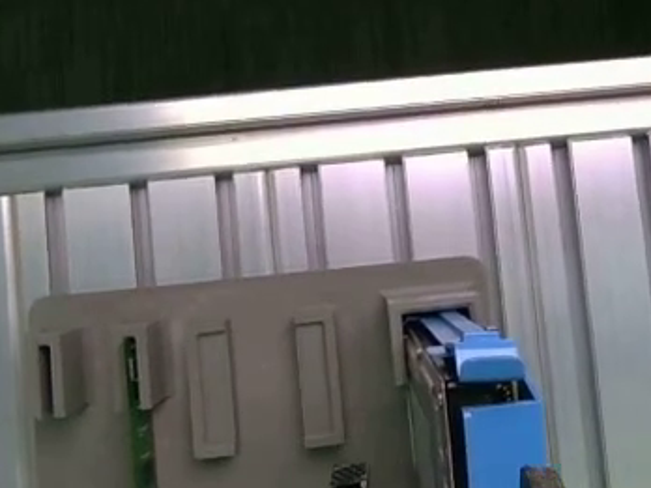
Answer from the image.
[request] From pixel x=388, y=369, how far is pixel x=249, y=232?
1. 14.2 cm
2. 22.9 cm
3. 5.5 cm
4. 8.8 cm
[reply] 4
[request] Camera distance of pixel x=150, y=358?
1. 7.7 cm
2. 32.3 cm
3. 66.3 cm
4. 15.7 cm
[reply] 2
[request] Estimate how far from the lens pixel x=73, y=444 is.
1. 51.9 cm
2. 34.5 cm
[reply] 2
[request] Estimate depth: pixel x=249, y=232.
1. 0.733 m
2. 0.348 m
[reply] 2
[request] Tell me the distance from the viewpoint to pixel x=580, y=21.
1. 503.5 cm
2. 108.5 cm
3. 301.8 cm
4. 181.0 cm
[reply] 2
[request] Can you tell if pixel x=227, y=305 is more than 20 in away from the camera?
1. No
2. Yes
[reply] 1
